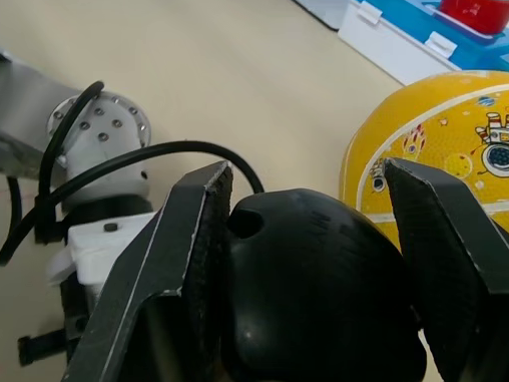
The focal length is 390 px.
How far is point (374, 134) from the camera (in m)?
0.253
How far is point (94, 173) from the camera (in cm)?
18.1
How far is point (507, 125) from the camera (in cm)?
20.9
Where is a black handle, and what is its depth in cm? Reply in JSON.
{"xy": [321, 303], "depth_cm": 6.8}
